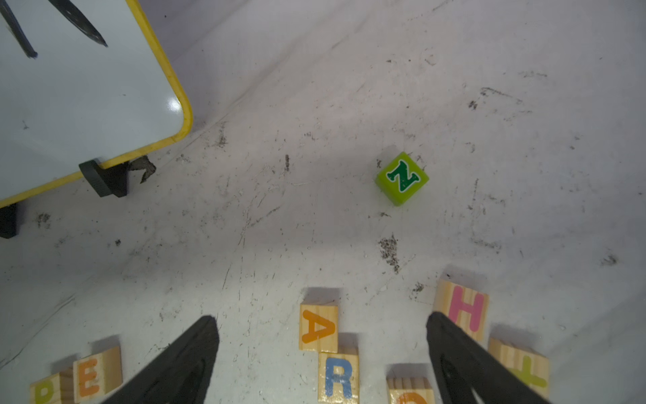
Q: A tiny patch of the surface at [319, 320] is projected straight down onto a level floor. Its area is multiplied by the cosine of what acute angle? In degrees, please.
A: 1
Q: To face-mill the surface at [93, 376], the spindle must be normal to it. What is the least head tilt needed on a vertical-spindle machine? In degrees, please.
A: 1
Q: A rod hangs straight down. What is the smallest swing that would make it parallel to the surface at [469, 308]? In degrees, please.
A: 89
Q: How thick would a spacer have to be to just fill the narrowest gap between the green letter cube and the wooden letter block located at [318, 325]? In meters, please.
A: 0.087
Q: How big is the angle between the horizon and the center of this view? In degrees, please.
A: 77
